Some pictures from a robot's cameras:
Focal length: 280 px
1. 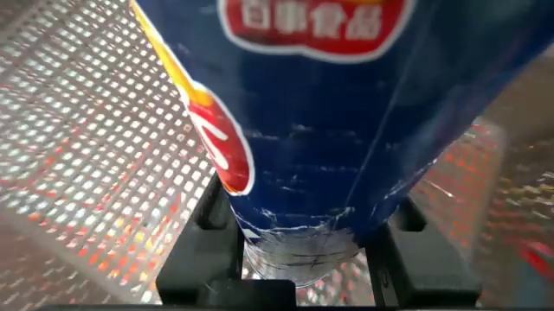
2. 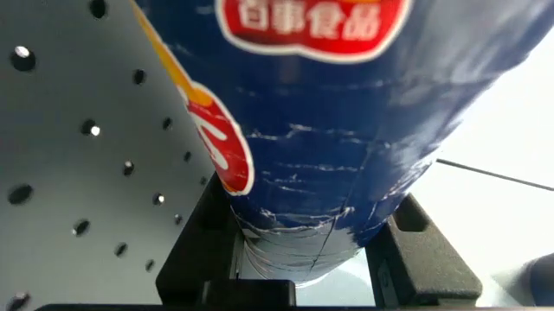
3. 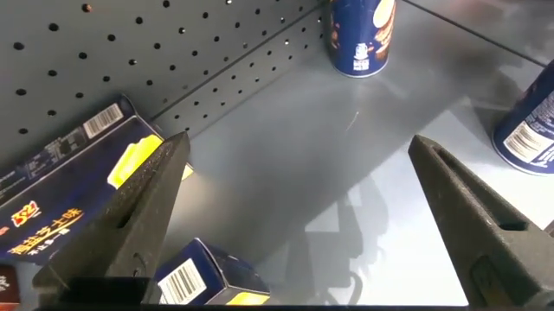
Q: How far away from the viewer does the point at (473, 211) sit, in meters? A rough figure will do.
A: About 0.08 m from the camera.
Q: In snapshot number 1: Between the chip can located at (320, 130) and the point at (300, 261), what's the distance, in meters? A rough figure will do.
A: I'd say 0.06 m.
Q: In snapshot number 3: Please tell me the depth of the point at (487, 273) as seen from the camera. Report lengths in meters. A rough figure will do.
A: About 0.08 m from the camera.
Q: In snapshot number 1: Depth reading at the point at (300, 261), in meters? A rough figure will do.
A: About 0.09 m from the camera.
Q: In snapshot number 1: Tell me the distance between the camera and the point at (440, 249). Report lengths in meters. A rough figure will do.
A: The point at (440, 249) sits about 0.07 m away.
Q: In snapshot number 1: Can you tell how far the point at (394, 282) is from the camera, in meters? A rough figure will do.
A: Depth: 0.07 m.
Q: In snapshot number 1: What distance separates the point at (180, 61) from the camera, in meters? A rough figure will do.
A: The camera is 0.04 m from the point at (180, 61).
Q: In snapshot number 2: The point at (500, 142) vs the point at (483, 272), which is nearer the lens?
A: It's the point at (483, 272).
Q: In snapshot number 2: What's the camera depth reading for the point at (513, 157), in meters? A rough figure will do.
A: It's roughly 0.25 m from the lens.
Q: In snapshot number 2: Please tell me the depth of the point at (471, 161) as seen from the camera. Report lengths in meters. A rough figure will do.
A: Close to 0.25 m.
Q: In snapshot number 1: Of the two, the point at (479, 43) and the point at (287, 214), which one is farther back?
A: The point at (287, 214) is further.
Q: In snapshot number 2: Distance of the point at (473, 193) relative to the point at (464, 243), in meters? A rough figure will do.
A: Somewhere around 0.05 m.
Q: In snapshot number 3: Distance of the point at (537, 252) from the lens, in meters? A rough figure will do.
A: Looks like 0.07 m.
